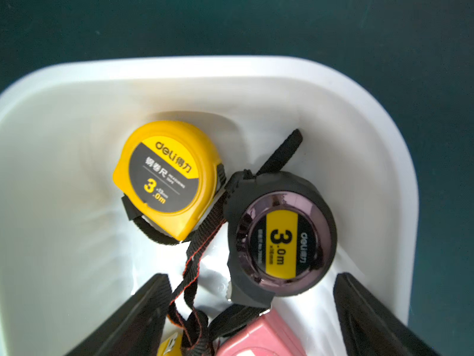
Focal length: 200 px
<question>What forward distance along the tool axis separates the fingertips from the black round label at (282, 240) in centimeters?</question>
<answer>1.1 cm in the pointing direction.</answer>
<question>How far off are the gripper fingertips from the yellow label at (280, 219) in centimeters?</question>
<answer>About 3.4 cm straight-line.</answer>
<question>Would the gripper have to move left or right to meet the pink case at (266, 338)?</question>
<answer>I'm going with right.</answer>
<question>Would you say the end effector should go up or down, in its camera view, to point directly at the black round label at (282, 240)?</question>
<answer>Move up in the image.</answer>
<question>My camera shows the pink case; should I move up or down in this frame to point straight at it?</question>
<answer>Nudge it down.</answer>
<question>The gripper must shift which way to line up with the black round label at (282, 240), left or right?</question>
<answer>My answer: right.</answer>
<question>How far must you still advance to be level with the pink case in centimeters?</question>
<answer>Still 0.8 cm.</answer>
